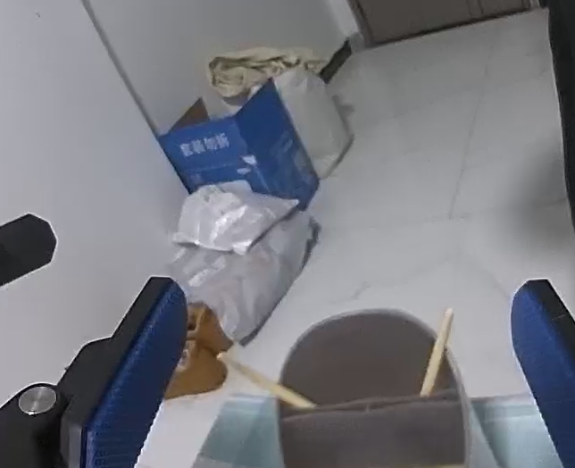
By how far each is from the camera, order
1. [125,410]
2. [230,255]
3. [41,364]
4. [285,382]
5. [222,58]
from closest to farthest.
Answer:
1. [125,410]
2. [285,382]
3. [41,364]
4. [230,255]
5. [222,58]

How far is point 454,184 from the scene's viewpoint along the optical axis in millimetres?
1398

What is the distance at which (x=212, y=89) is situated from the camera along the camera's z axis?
5.678ft

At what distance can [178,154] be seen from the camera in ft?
4.980

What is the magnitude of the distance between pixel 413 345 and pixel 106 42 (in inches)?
53.47

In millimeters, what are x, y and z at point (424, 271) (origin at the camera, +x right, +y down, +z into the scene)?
(299, 88, 1191)

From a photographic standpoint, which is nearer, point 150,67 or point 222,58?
point 150,67

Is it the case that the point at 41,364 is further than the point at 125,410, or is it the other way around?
the point at 41,364

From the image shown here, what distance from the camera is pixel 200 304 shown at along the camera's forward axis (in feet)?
4.176

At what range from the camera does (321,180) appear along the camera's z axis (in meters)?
1.714

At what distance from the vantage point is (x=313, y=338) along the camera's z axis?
0.313 m

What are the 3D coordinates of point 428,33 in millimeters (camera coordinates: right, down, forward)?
(662, -944, 2430)

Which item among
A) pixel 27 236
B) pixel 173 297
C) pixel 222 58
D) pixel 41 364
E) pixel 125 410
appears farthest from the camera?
pixel 222 58

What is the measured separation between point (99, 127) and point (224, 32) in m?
0.684

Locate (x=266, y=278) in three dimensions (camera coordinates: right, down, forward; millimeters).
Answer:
(-50, 104, 1295)

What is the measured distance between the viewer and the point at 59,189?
1.247 m

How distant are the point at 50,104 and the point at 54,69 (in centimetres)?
9.3

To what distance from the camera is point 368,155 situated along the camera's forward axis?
1.725 metres

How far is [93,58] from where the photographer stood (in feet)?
4.403

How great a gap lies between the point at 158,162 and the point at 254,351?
2.024 ft

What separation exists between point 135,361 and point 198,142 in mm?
1413

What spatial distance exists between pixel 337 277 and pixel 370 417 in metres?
1.030

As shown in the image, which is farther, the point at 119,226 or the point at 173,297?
the point at 119,226
